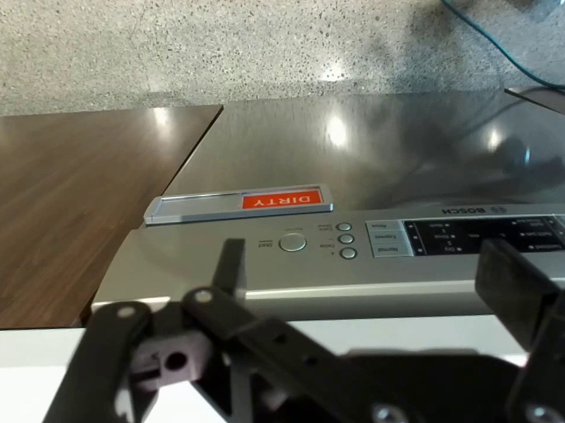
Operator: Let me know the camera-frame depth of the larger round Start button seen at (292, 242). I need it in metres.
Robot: 0.337 m, roughly.
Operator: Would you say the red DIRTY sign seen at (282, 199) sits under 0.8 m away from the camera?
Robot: Yes
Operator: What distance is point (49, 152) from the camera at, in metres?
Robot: I'd estimate 0.681 m.
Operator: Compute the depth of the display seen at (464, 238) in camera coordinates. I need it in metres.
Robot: 0.330 m from the camera.
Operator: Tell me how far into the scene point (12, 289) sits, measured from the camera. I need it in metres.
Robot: Somewhere near 0.346 m.
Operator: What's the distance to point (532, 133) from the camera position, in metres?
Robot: I'd estimate 0.627 m.
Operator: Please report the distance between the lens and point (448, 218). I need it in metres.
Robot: 0.350 m or so.
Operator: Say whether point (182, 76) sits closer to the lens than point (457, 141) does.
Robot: No
